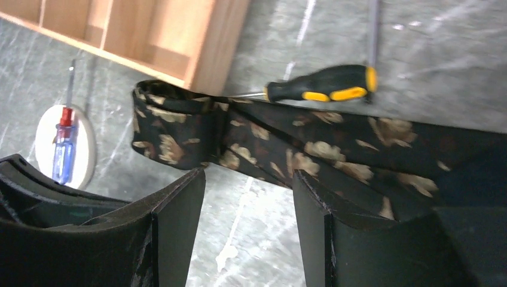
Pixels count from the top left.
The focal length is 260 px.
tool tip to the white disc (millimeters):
363
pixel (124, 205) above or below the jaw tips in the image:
below
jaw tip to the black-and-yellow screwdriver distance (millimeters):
94
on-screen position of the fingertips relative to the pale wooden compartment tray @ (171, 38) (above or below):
below
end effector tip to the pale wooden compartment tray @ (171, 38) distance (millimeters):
193
